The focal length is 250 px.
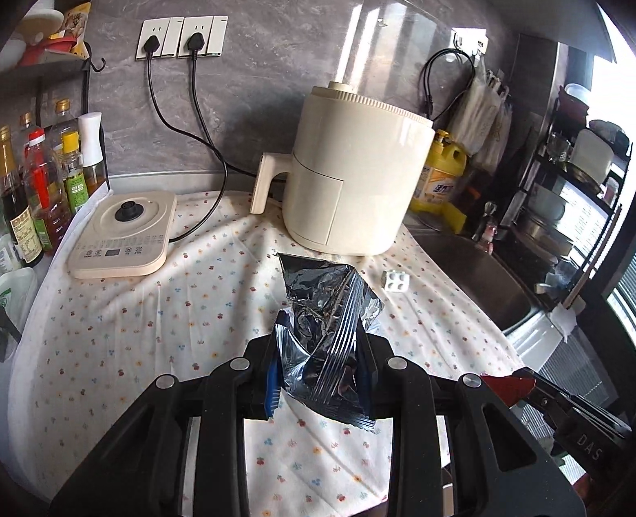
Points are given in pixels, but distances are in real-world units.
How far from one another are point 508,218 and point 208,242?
2.761 feet

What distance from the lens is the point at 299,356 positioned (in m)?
0.098

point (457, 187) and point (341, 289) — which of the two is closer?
point (341, 289)

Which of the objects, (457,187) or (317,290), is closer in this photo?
(317,290)

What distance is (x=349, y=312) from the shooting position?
0.107 metres

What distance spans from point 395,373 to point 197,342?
240 mm

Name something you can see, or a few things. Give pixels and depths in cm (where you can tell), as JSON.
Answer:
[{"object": "scrap", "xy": [506, 387]}, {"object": "flowered cloth", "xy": [154, 328], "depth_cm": 23.9}, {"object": "crumpled silver foil bag", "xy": [325, 315], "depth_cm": 10.7}]

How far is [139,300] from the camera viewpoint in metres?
0.258

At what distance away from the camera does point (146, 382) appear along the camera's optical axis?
0.187 meters

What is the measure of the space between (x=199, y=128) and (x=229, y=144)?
0.074 metres

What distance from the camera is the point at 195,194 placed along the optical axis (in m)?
0.460

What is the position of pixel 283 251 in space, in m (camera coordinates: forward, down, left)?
(0.397, -0.011, 0.055)

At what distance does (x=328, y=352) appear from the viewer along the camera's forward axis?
98 millimetres

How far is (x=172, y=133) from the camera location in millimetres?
404

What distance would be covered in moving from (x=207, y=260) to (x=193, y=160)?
0.259 m

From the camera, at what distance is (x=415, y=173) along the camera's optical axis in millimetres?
357

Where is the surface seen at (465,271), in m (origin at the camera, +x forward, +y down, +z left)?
(0.649, 0.039, -0.434)

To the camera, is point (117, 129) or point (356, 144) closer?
point (356, 144)
